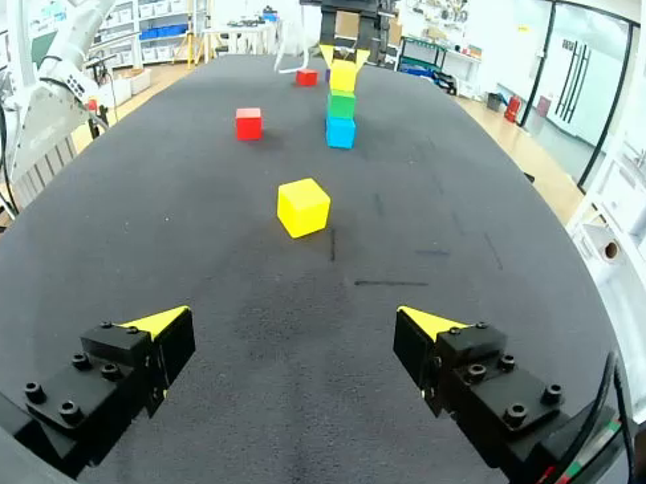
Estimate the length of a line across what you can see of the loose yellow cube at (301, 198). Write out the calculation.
Actual size ≈ 4.3 cm
Edges: (296, 180), (311, 233)
Size in the image = sqrt((311 - 296)^2 + (233 - 180)^2) = 55 px
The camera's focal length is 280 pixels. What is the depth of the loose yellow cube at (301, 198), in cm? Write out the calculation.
Depth = focal length * actual size / size in the image = 280 * 4.3 / 55 = 21.9 cm
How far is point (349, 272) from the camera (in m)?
0.194
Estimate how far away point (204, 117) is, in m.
0.378
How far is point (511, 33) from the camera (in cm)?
291.4
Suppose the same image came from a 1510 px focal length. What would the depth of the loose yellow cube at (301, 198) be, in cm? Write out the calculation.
Depth = focal length * actual size / size in the image = 1510 * 4.3 / 55 = 118.1 cm
